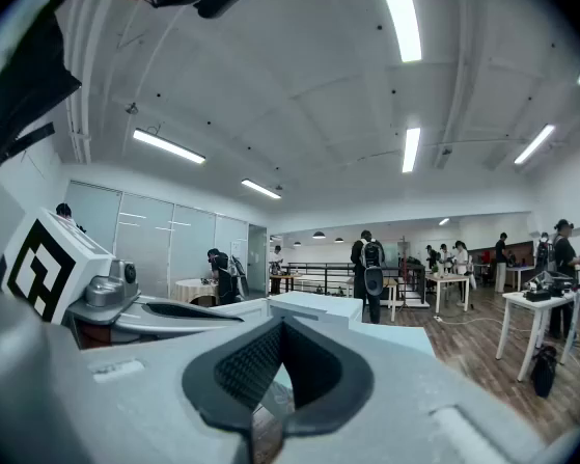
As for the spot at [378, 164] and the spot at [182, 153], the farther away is the spot at [378, 164].
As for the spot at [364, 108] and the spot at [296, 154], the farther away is the spot at [296, 154].
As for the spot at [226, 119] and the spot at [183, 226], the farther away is the spot at [183, 226].
